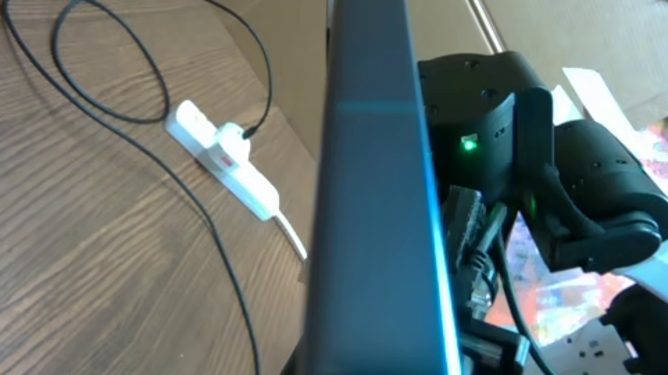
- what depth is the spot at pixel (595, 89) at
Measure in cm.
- About 85.7 cm
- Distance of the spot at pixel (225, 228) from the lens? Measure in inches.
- About 23.2 in
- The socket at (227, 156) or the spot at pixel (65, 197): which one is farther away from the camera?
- The socket at (227, 156)
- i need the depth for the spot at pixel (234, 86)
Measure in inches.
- About 32.0 in
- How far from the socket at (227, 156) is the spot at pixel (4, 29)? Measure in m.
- About 0.262 m
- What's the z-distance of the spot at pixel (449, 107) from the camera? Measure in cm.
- About 20.4 cm
